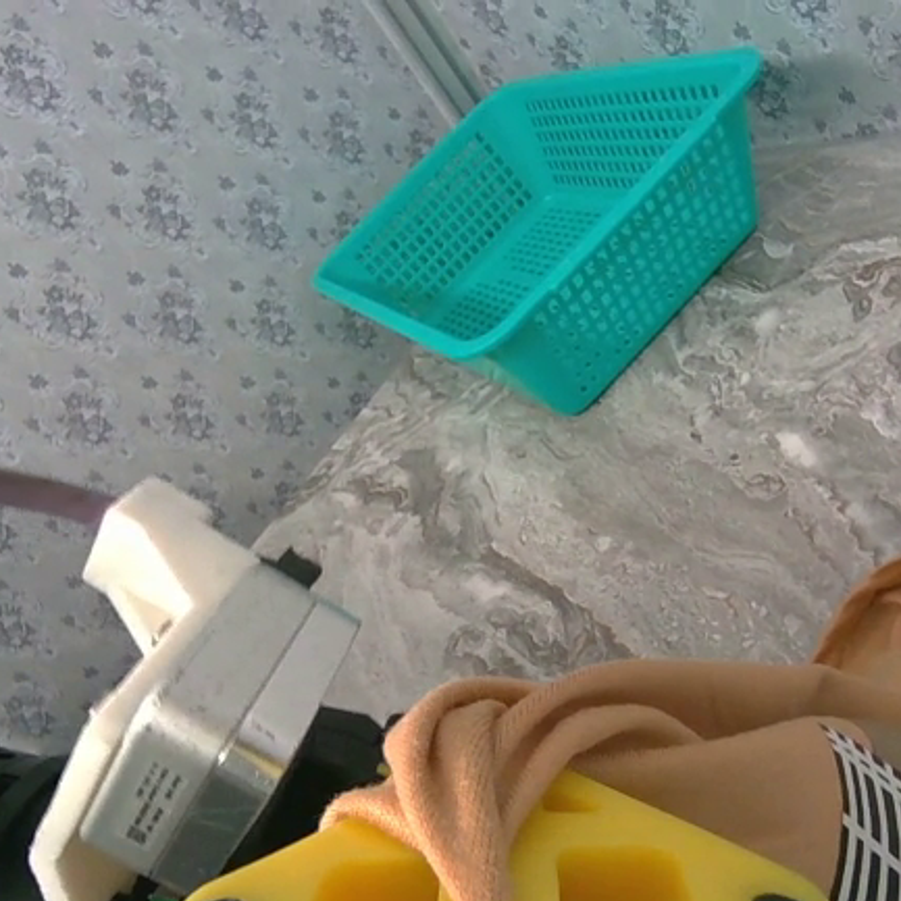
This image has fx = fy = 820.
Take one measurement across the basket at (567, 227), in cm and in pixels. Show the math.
Physical span ≈ 26.2 cm
Opposite edges: (438, 352), (727, 50)
Span in the image = sqrt((727 - 438)^2 + (352 - 50)^2) = 418 px
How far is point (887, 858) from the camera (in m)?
0.104
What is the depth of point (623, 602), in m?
0.421
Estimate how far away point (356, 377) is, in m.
0.809
